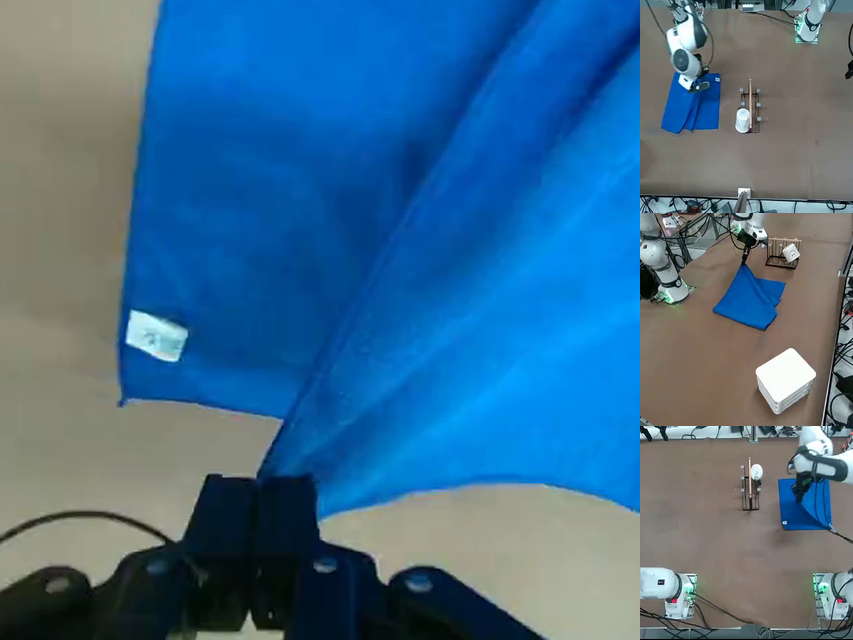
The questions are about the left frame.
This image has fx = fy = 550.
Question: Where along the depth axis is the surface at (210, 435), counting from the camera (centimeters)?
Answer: 35.3 cm

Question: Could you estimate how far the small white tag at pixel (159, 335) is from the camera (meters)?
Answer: 0.314 m

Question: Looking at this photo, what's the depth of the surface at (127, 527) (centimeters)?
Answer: 39.0 cm

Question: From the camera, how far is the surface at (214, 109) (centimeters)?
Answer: 26.0 cm

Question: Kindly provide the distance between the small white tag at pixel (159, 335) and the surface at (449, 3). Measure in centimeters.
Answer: 22.1 cm

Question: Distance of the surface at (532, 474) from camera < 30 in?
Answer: yes

